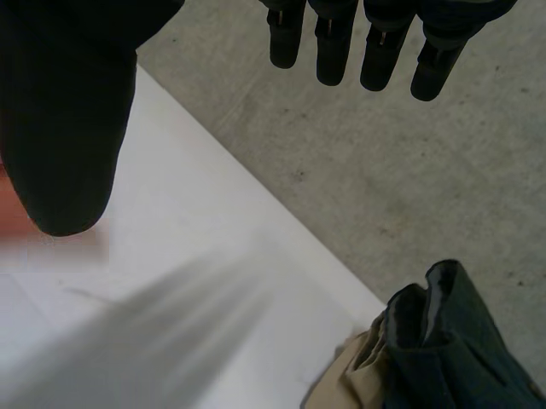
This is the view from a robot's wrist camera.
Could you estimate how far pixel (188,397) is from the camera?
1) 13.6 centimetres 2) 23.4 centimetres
2)
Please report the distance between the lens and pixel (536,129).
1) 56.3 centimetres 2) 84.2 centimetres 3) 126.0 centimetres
1)
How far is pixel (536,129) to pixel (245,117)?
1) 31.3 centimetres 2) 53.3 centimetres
2)
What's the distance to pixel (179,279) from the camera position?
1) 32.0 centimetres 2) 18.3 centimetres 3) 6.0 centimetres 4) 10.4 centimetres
1)
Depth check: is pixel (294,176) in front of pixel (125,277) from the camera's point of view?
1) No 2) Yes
1)
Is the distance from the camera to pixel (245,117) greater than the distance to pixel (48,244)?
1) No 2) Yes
2)
